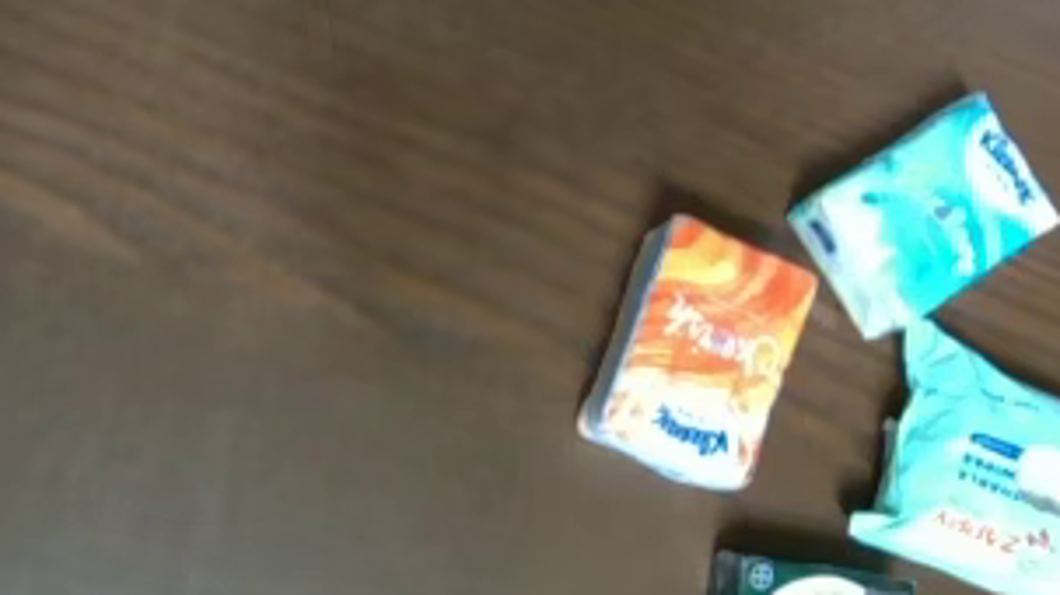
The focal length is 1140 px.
how wide the orange packet is in centimetres? 5.8
From this vantage point, how far off is the orange packet in centimetres? 35.1
